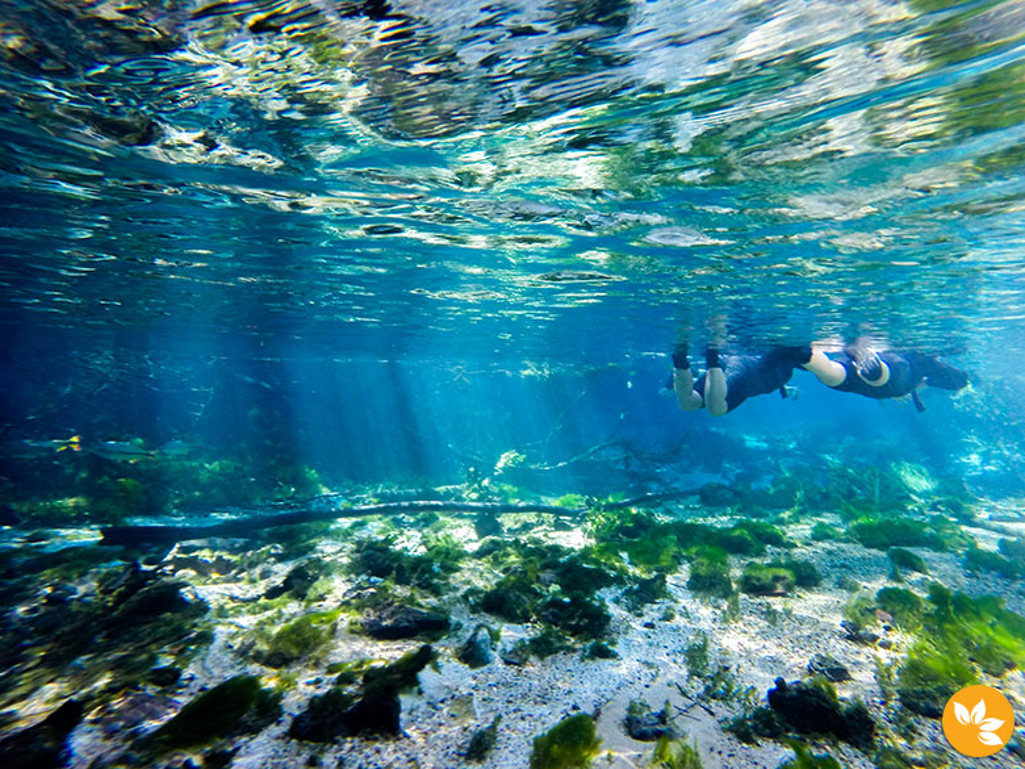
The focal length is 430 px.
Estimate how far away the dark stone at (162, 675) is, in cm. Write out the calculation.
Edges: (147, 679), (182, 674)
Real size ≈ 38.6 cm
Size in pixels = √((182 − 147)² + (679 − 674)²) = 35 px
Distance from the camera = focal length × real size ÷ size in pixels = 430 × 38.6 ÷ 35 = 474.2 cm
